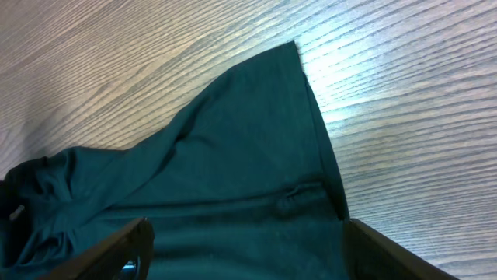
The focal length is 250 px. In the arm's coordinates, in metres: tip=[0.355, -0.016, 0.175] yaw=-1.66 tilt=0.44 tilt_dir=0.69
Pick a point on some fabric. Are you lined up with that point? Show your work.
Fabric: at (230, 180)
Going straight down, the gripper lands at: (300, 152)
Error right in the image ≈ -0.080 m
Error up in the image ≈ -0.037 m
Image right, in the arm's axes = (cos(yaw), sin(yaw)) = (cos(-1.66), sin(-1.66)) = (-0.089, -0.996)
Image up, in the arm's axes = (-sin(yaw), cos(yaw)) = (0.996, -0.089)
Move = error right × image right + error up × image up = -0.080 × (-0.089, -0.996) + (-0.037) × (0.996, -0.089) = (-0.030, 0.083) m
Target = tip + move = (0.355, -0.016) + (-0.030, 0.083) = (0.325, 0.067) m
Distance to move = √((-0.030)² + 0.083²) = 0.088 m
Lined up (within 0.02 m)? 0.088 ≥ 0.02, so no
